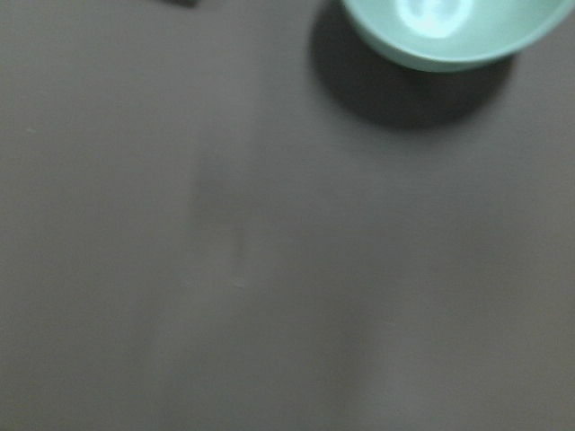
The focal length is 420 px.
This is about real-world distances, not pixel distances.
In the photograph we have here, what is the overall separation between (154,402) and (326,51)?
0.26 m

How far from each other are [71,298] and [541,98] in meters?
0.34

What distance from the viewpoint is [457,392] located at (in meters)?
0.26

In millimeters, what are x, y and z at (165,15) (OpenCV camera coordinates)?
(-86, -140, 292)

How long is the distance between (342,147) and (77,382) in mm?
238

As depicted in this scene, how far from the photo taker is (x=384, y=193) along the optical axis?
0.27 metres

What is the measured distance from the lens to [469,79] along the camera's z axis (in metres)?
0.27

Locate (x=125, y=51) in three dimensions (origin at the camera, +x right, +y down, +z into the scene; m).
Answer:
(-0.115, -0.115, 0.293)

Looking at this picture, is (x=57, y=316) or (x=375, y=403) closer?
(x=375, y=403)

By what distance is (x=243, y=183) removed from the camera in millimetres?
278

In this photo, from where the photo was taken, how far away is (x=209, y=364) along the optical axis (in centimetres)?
27.1

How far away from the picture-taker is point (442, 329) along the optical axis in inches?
10.19

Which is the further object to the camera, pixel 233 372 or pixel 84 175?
pixel 84 175

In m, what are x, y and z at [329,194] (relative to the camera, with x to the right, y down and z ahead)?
(0.027, -0.013, 0.272)

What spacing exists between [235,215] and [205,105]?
0.257ft

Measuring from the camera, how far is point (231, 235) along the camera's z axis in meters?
0.28

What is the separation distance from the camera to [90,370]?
0.916 ft

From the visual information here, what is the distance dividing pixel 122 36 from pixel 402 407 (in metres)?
0.31

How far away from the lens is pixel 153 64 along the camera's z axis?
29.0 cm

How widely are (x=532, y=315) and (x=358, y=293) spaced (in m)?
0.11
